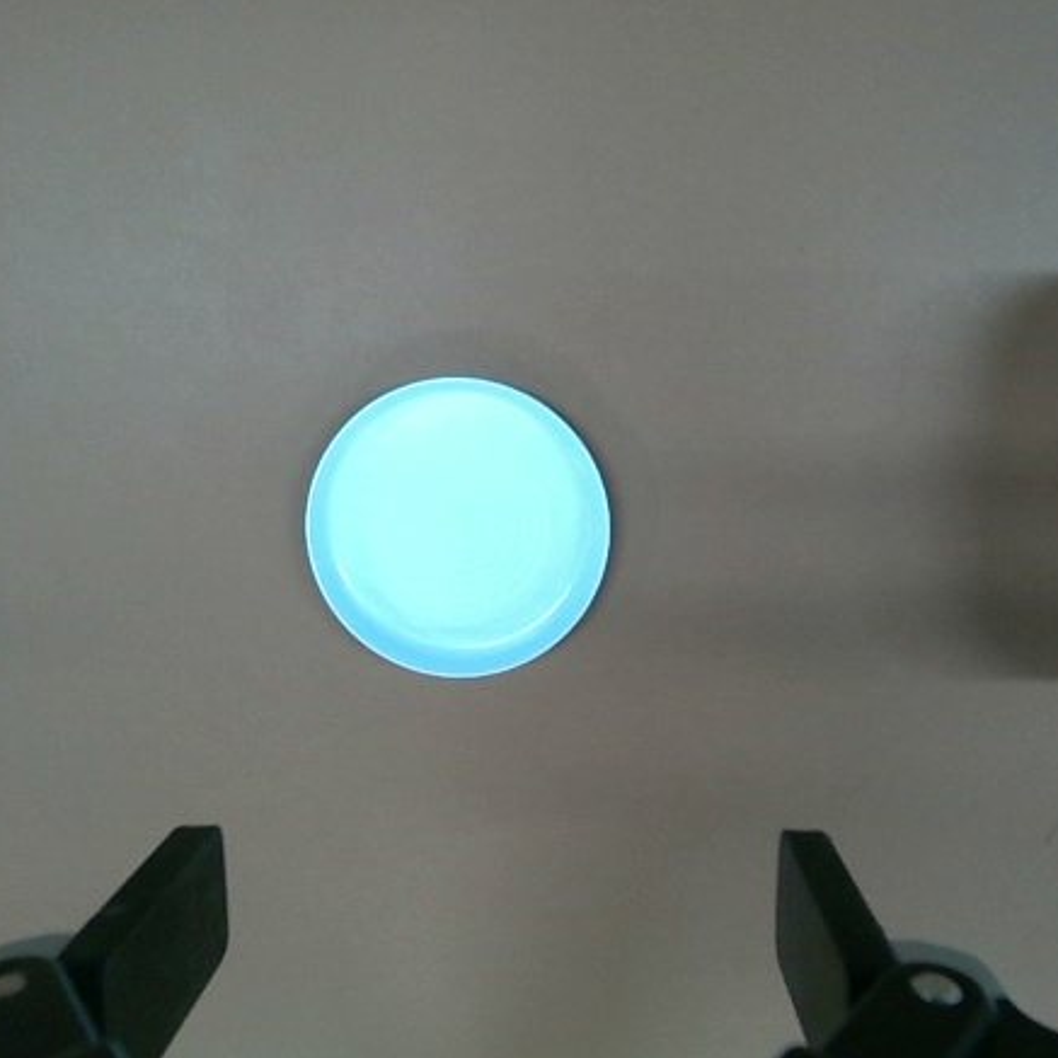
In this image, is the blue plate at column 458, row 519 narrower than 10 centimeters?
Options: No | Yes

No

